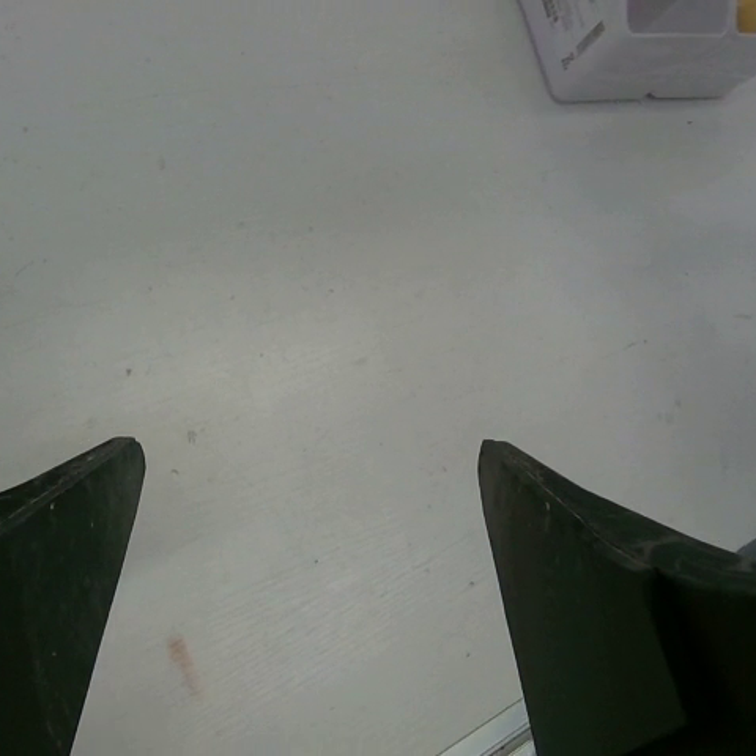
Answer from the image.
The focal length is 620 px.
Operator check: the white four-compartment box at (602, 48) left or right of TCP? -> right
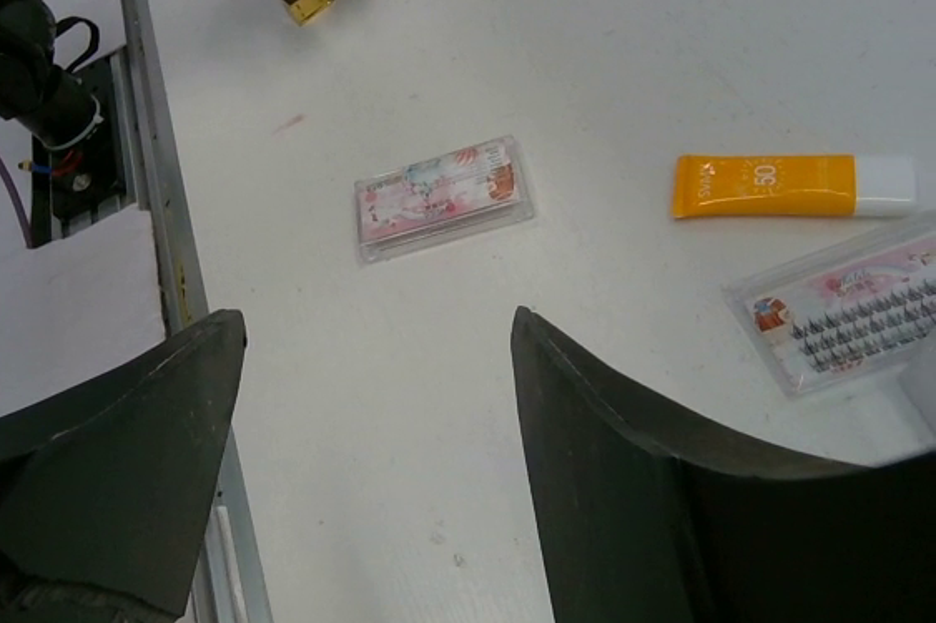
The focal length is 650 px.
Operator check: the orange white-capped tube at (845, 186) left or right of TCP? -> right
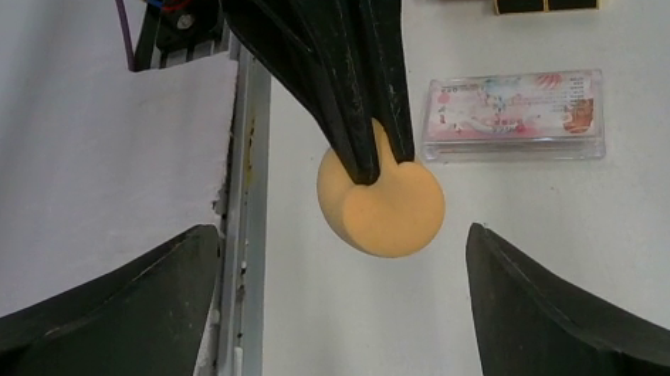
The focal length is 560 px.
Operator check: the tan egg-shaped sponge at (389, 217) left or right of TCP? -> right
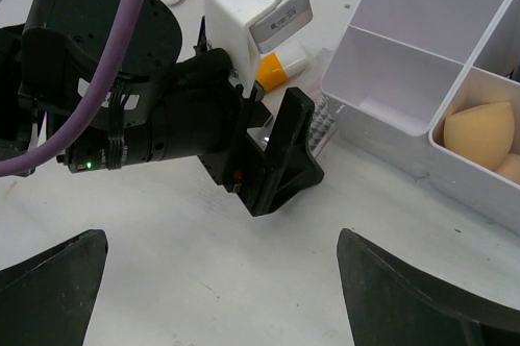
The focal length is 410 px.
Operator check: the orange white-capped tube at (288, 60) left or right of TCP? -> right
